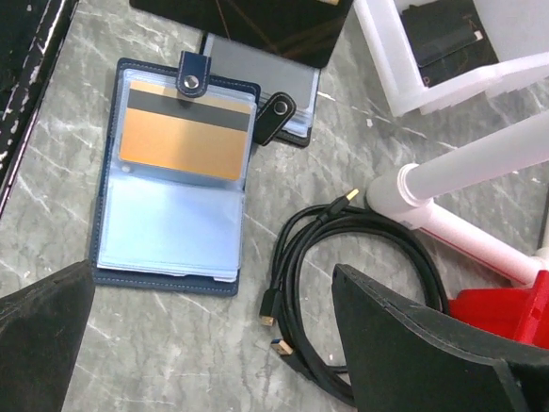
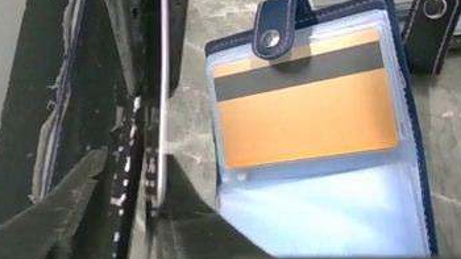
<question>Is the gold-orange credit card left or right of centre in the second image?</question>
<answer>right</answer>
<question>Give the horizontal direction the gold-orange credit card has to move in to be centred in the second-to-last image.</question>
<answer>right</answer>
